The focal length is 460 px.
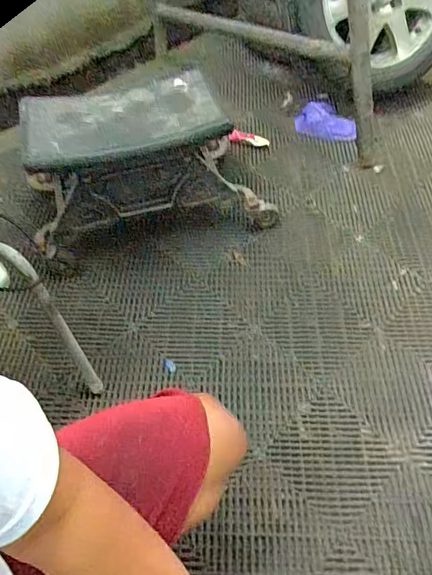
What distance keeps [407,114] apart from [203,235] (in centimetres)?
82.1

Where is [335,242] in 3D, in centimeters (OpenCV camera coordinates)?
(32.0, -12.0, 121.8)

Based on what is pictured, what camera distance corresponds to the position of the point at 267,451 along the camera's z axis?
89.9 centimetres

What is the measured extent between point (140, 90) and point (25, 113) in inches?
10.39

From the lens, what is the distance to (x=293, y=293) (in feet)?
3.643

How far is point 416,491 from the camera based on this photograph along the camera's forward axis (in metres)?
0.843

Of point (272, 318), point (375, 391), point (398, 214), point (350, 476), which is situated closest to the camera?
point (350, 476)

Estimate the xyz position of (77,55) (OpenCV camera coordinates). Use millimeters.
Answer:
(-537, -904, 1777)

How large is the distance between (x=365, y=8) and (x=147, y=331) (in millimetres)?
1058

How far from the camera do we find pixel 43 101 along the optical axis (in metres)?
1.004

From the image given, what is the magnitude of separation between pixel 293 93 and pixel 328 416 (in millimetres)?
1108

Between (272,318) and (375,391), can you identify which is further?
(272,318)

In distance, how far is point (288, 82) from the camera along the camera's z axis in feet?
5.037

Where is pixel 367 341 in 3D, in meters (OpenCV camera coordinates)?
(0.341, 0.122, 1.028)

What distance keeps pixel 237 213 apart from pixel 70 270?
43.9cm

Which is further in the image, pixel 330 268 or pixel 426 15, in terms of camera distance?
pixel 426 15

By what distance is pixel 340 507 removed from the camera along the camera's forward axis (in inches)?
32.78

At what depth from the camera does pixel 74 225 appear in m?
1.122

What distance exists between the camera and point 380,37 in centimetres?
137.7

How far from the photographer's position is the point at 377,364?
99.2 cm

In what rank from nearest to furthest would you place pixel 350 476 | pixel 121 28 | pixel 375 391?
pixel 350 476
pixel 375 391
pixel 121 28

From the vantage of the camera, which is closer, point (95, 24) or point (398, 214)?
point (398, 214)

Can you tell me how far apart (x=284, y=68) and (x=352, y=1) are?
0.323 metres
